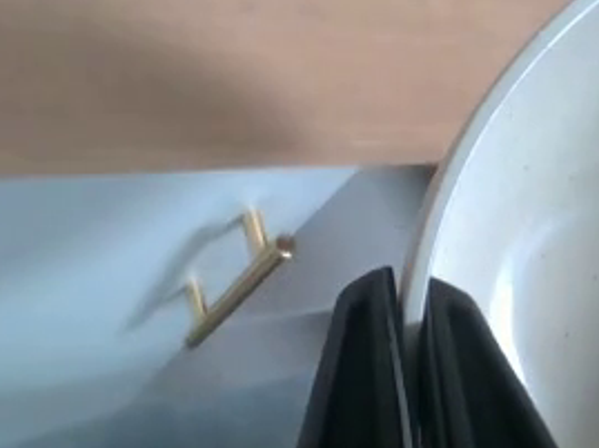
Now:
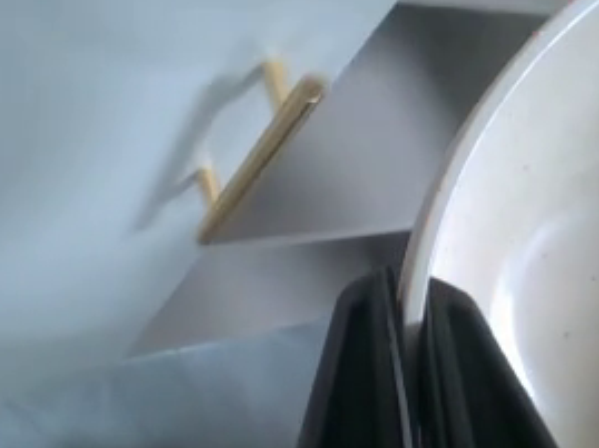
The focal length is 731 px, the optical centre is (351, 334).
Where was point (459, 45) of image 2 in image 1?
hidden
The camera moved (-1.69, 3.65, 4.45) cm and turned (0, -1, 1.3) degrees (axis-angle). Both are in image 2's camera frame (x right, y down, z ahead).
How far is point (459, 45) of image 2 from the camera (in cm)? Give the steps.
Same point in image 1: hidden, so can't triangulate
Estimated depth ≈ 76.0 cm
